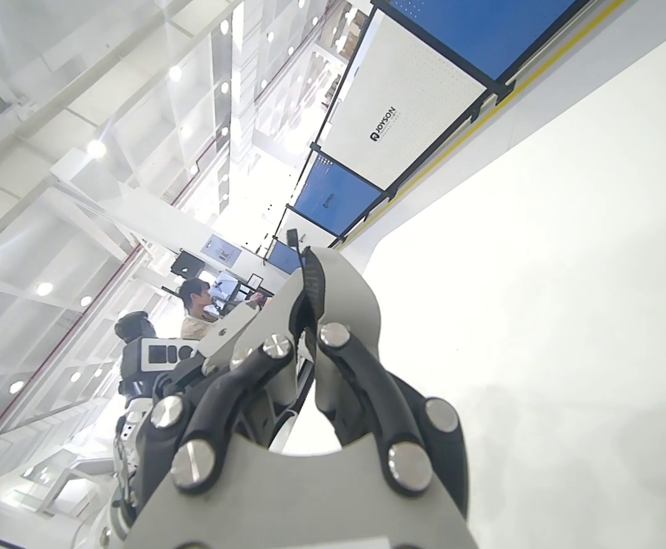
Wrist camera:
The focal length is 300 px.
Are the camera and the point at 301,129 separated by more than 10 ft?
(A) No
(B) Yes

(B)

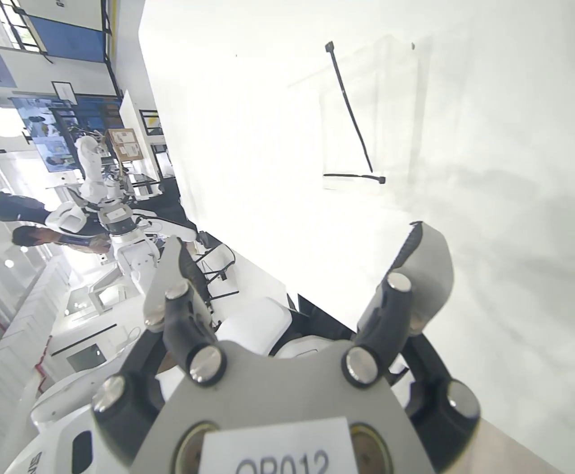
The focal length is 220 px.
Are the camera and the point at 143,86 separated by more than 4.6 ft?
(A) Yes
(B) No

(A)

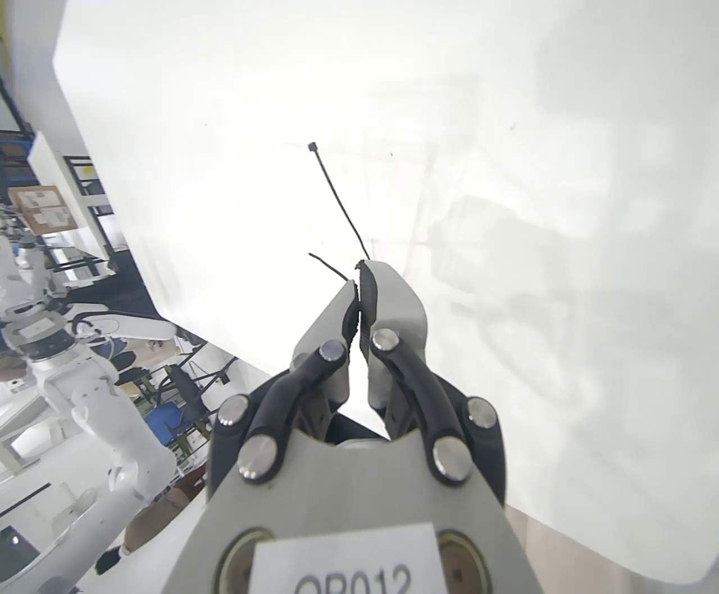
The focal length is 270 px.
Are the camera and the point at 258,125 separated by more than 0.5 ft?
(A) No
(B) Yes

(B)

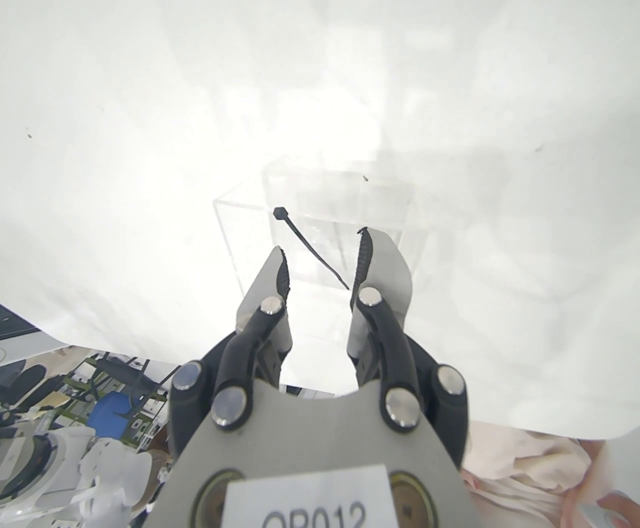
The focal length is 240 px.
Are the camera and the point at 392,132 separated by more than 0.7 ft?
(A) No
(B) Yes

(A)

